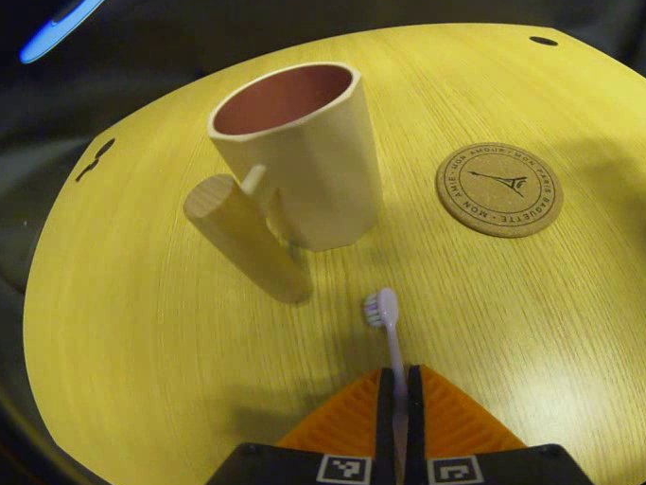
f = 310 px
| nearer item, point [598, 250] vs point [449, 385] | point [449, 385] |
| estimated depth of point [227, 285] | 0.207 metres |
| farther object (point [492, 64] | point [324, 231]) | point [492, 64] |
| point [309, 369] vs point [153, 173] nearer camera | point [309, 369] |
